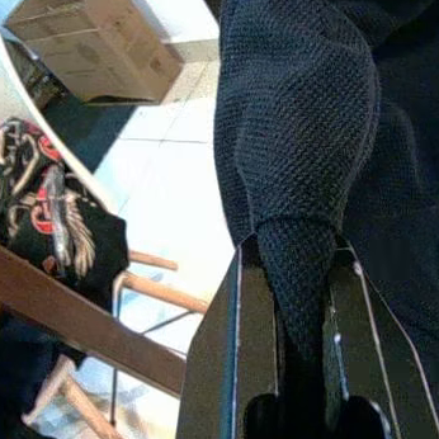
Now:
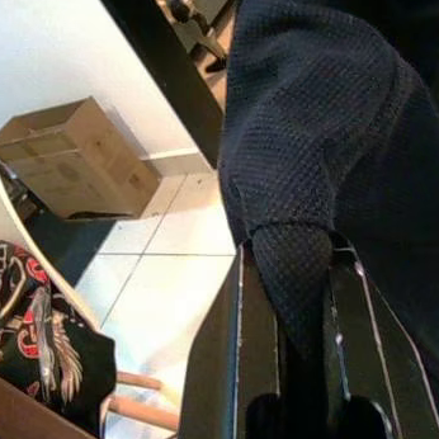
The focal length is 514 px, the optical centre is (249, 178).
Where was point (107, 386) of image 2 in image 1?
[119, 264]
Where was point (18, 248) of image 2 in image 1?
[31, 125]
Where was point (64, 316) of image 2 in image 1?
[76, 195]
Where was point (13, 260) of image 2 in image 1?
[25, 138]
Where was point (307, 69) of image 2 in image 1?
moved
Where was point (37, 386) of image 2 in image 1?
[52, 260]
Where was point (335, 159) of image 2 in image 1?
on the gripper
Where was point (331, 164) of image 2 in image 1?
on the gripper
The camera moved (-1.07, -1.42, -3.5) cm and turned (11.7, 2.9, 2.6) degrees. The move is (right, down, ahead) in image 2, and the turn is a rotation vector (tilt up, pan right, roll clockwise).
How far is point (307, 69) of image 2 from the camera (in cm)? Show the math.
In image 1: it moved, so can't triangulate
Depth ≈ 9.0 cm
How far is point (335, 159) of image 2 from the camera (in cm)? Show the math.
In image 1: it moves with the camera, so can't triangulate
Depth ≈ 8.5 cm
